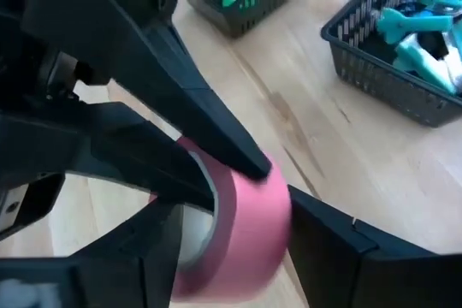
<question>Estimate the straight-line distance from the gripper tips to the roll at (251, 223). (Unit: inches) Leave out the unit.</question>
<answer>1.1</answer>
